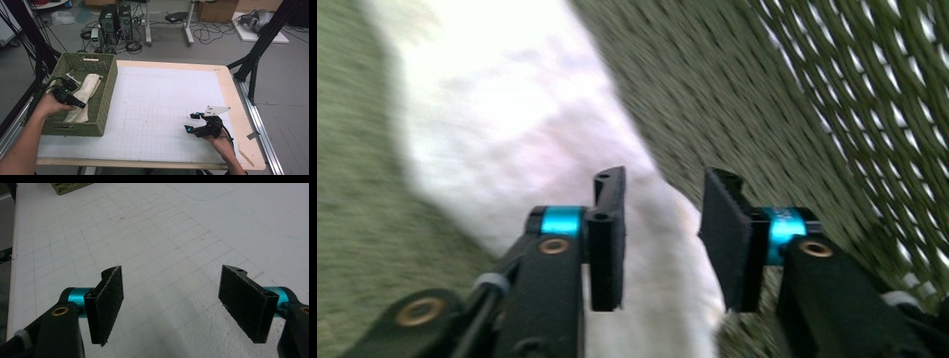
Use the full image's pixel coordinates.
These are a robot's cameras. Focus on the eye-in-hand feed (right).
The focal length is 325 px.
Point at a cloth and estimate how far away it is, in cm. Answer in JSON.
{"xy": [511, 127], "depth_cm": 14.7}
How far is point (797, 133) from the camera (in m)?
0.165
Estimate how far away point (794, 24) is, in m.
0.144
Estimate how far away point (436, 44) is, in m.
0.143
